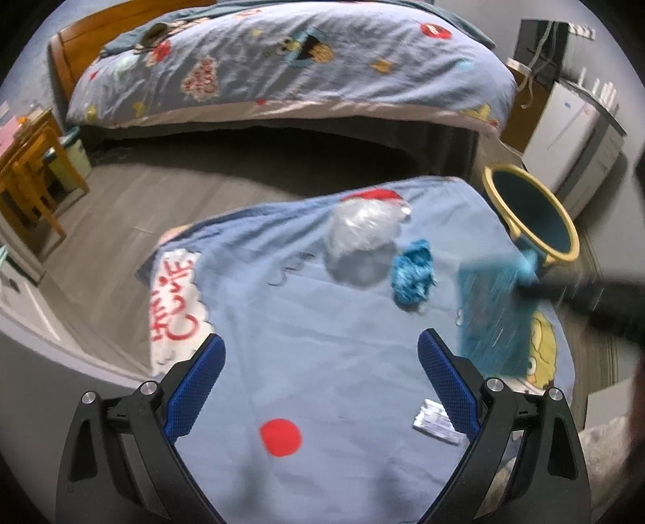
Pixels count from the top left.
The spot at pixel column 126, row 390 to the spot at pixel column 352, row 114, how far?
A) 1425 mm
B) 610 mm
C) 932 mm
B)
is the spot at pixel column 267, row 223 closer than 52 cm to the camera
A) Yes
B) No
A)
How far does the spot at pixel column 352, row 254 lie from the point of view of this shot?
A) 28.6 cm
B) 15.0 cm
A)
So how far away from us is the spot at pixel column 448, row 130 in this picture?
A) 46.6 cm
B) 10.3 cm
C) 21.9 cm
A)
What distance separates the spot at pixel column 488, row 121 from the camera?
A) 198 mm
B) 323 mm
B)
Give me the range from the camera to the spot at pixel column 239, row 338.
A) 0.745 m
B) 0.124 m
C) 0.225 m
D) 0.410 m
C)
